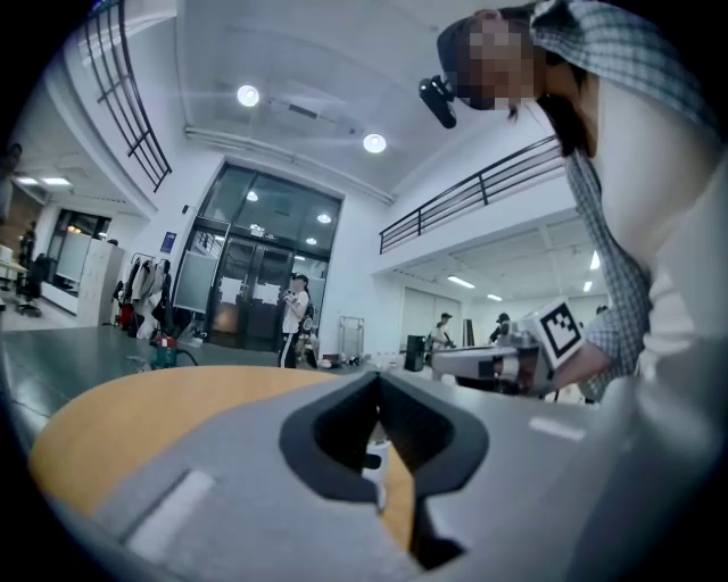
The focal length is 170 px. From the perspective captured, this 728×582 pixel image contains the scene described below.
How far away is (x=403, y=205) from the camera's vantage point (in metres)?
3.37

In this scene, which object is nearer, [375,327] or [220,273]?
[220,273]

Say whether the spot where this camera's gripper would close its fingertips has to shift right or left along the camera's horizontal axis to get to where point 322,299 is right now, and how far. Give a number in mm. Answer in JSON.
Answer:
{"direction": "left", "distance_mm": 862}

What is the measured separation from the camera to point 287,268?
2.94m

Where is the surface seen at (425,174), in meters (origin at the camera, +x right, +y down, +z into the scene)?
(1.144, -2.327, 2.972)

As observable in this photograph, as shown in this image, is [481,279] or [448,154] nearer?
[448,154]

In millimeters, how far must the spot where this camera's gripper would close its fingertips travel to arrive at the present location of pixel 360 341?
3174

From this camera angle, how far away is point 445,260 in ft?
9.67

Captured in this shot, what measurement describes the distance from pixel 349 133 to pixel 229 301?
3636 mm

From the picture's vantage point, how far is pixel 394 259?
121.96 inches

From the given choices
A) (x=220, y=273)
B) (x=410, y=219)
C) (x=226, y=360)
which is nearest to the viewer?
(x=226, y=360)

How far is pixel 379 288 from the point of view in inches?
141.09

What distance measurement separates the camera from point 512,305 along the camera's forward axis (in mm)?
4087

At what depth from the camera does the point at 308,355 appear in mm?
1731

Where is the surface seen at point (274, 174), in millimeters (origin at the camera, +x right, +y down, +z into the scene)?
(-1872, -2316, 2796)

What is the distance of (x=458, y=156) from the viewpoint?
232.6 centimetres

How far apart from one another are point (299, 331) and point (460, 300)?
4.67 m

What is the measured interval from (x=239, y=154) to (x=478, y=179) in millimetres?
4050

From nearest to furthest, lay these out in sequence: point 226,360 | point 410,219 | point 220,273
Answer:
point 226,360 < point 220,273 < point 410,219

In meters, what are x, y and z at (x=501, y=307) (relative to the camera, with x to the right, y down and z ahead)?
(3.898, 0.505, 4.339)

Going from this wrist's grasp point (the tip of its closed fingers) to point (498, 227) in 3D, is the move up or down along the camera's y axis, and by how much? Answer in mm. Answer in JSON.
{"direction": "up", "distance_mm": 764}

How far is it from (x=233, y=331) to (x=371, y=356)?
2.53m

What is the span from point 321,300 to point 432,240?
2200 millimetres

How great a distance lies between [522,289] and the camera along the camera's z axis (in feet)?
11.88

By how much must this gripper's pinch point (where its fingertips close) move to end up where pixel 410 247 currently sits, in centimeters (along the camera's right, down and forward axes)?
(69.2, -78.8, 271.6)

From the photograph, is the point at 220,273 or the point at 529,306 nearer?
the point at 220,273

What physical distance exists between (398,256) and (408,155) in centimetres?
209.8
